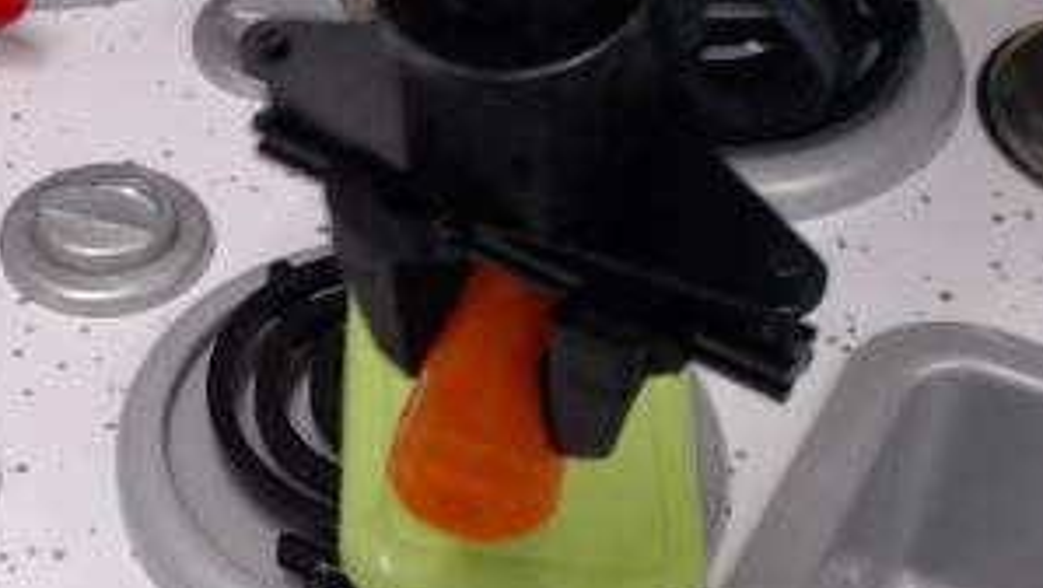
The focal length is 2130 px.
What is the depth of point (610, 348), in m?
0.332
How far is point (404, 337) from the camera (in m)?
0.374
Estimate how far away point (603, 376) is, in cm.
34.0
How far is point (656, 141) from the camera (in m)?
0.330
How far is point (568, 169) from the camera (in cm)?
31.1
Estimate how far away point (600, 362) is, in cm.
33.7
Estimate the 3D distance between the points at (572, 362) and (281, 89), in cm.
6.4
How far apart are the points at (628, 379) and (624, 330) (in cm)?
1.1
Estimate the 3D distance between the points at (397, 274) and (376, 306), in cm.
1.5
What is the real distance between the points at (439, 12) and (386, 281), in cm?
7.7
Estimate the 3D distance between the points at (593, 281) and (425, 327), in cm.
4.7
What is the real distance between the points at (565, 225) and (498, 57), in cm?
4.4
